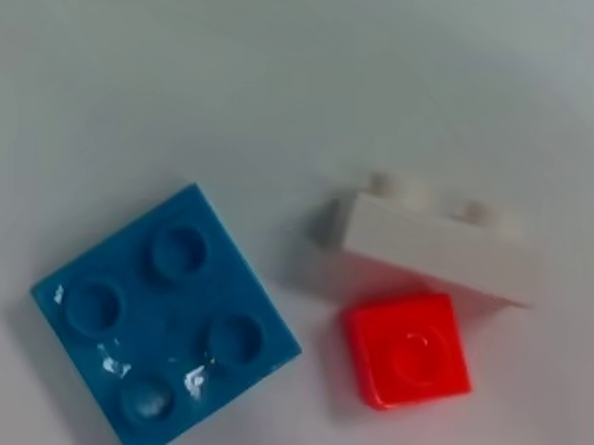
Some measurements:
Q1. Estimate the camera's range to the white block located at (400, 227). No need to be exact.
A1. 19 cm from the camera.

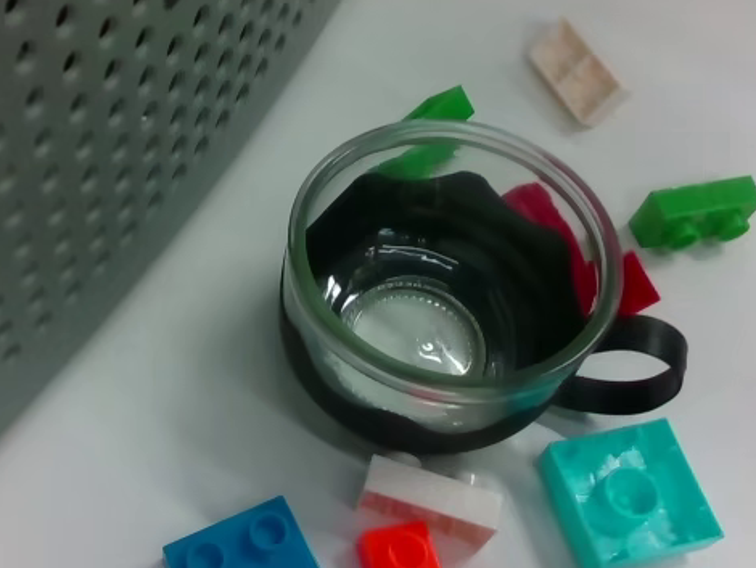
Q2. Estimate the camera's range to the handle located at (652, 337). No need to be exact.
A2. 23 cm from the camera.

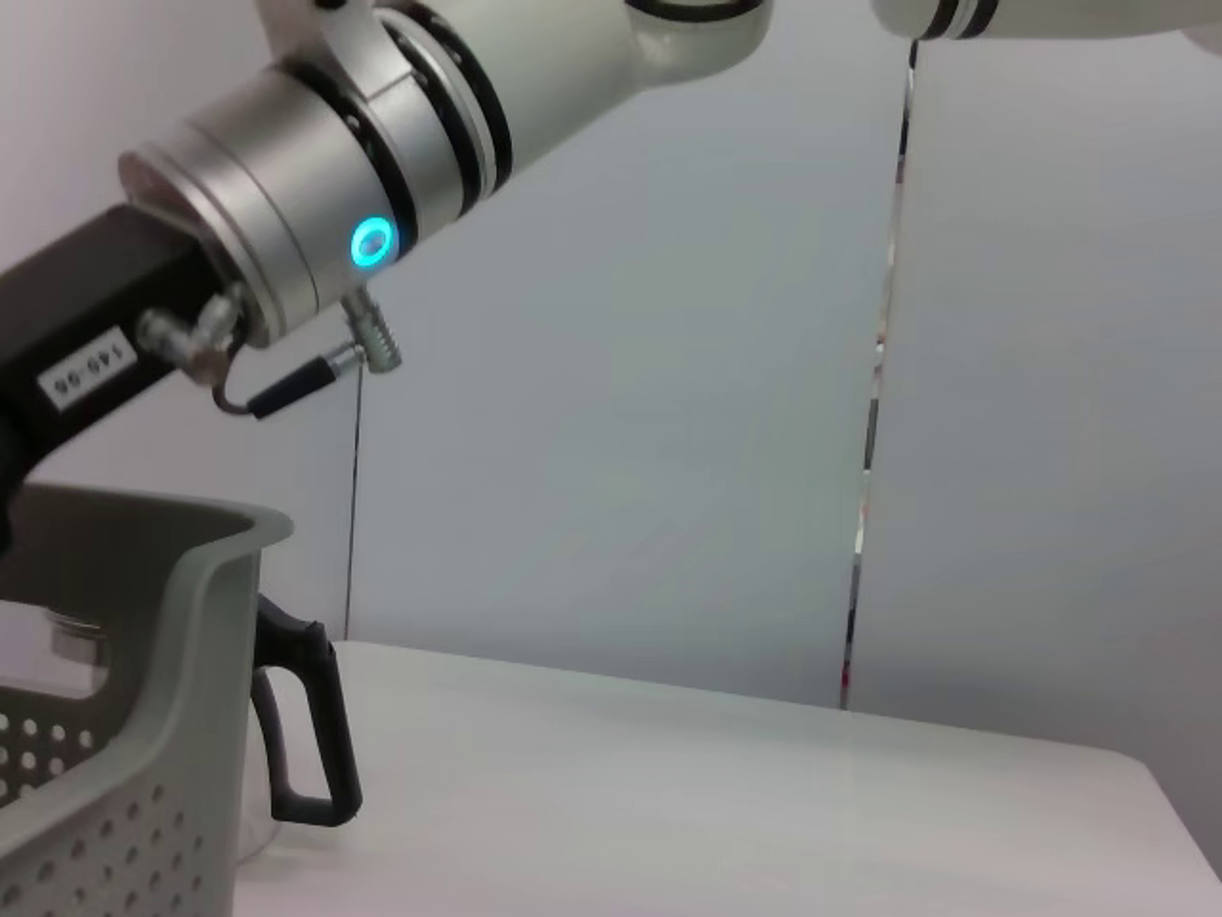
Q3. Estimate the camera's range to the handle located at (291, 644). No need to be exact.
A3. 51 cm from the camera.

